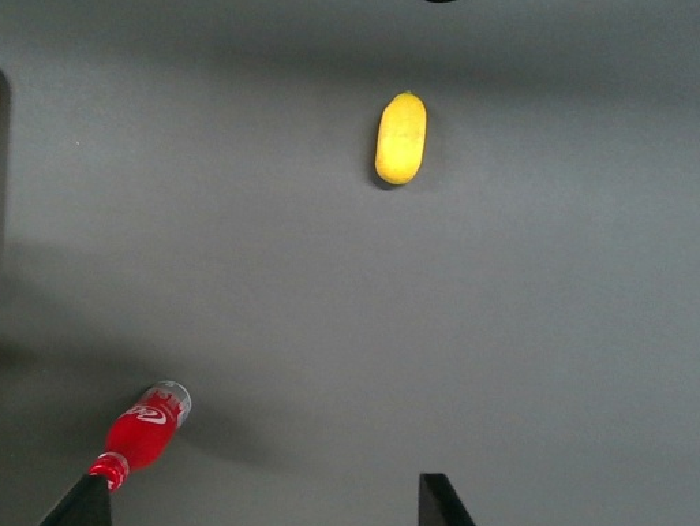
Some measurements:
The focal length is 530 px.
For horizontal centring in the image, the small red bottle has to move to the right.
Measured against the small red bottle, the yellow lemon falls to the right in the image.
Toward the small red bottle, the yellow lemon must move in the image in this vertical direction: down.
